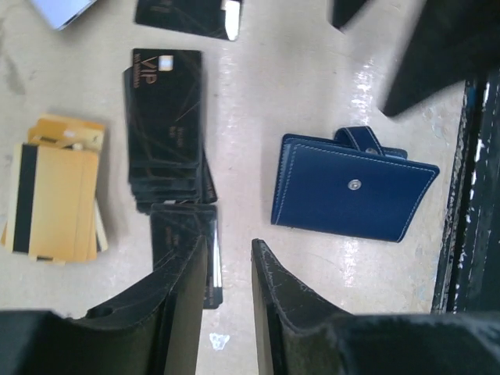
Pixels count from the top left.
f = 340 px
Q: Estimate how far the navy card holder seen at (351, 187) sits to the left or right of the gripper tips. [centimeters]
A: Right 8.5 cm
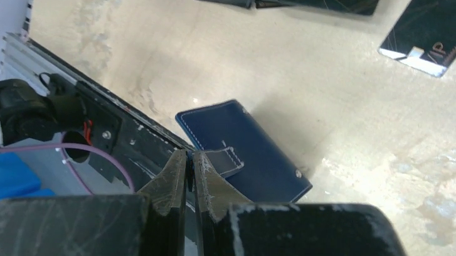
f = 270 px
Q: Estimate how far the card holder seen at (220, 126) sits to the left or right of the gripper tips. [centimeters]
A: Right 2.5 cm
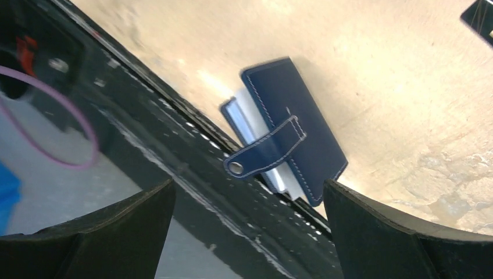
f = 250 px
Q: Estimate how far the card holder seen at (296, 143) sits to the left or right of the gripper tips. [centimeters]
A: Right 3.4 cm
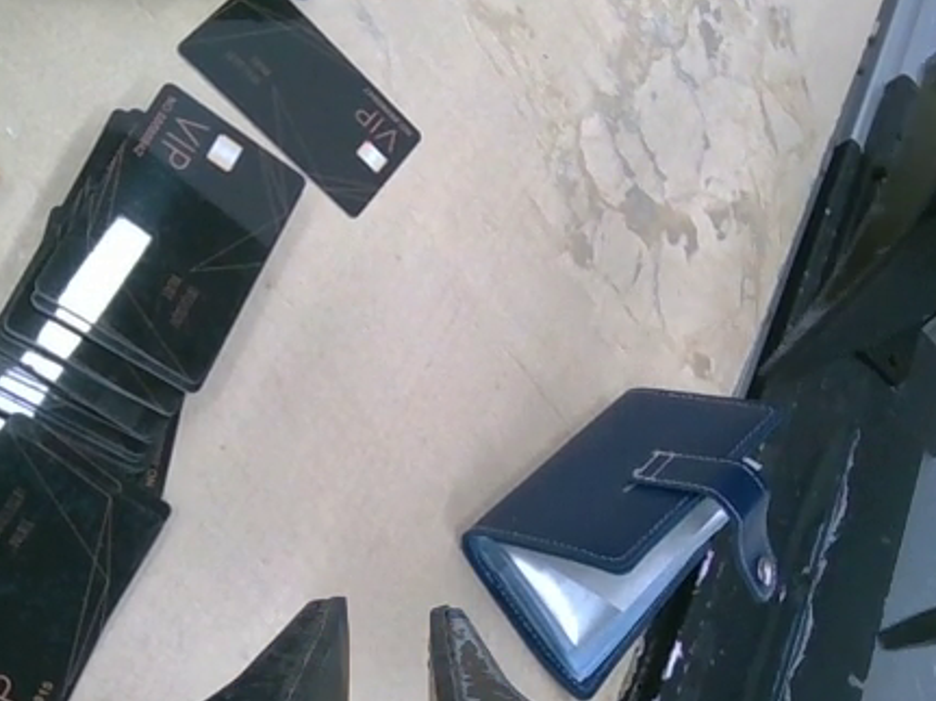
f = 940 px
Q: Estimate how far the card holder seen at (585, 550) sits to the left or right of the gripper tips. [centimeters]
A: Right 5.7 cm
